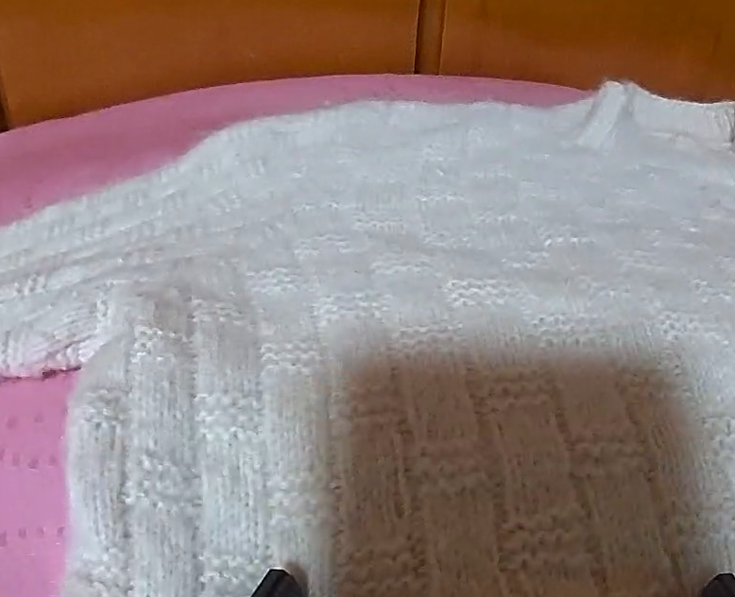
est. distance point (79,457) to point (679,581) (inches)	5
point (724,118) z-depth (inches)	11
sensor-to-point (79,457) distance (inches)	5
point (619,36) depth estimate (inches)	17
estimated depth of point (361,469) (inches)	5
point (365,556) z distance from camera (inches)	4
point (679,581) z distance from camera (inches)	4
camera-to-point (490,519) distance (inches)	5
